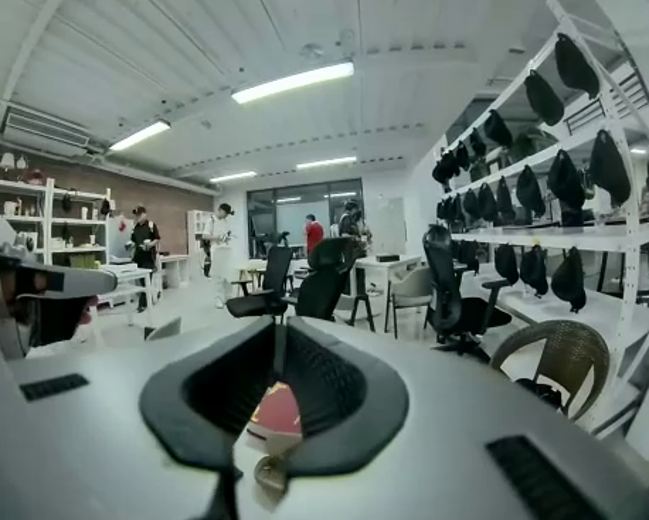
depth at pixel (x=318, y=125):
3.0 metres.
farther target (pixel (x=292, y=95), pixel (x=216, y=129)):
Pixel (x=216, y=129).
distance from camera to pixel (x=220, y=140):
3.0 metres.
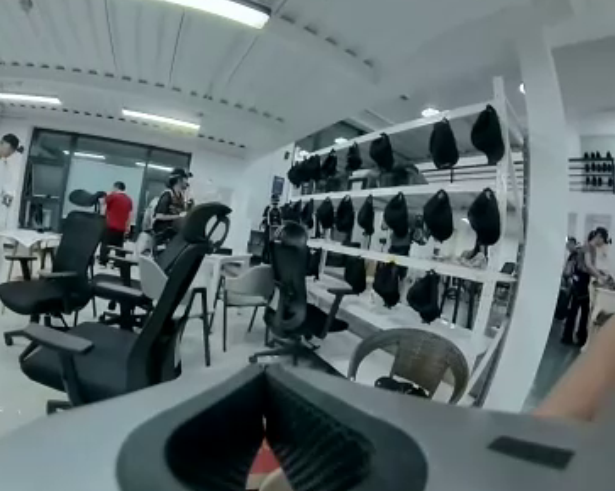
depth at pixel (x=302, y=117):
3.6 metres.
farther target (pixel (x=441, y=80), pixel (x=417, y=305)):
Pixel (x=441, y=80).
distance from camera to pixel (x=309, y=325):
1.8 metres.
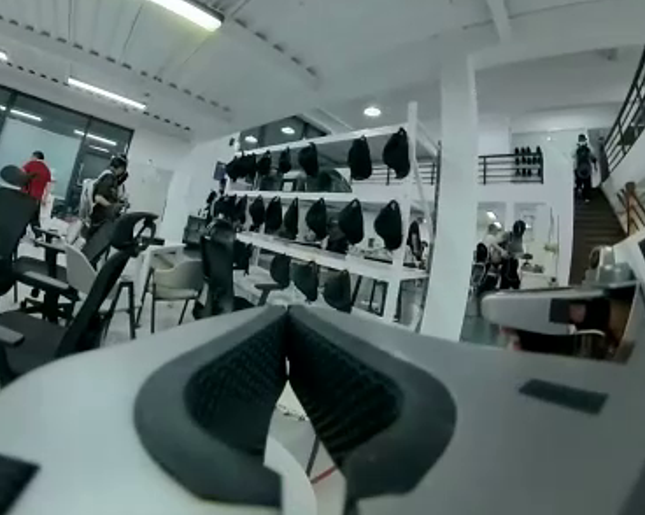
depth at pixel (x=181, y=139):
4.1 metres.
farther target (pixel (x=489, y=316), pixel (x=141, y=316)):
Pixel (x=141, y=316).
distance from camera to pixel (x=205, y=170):
4.5 metres.
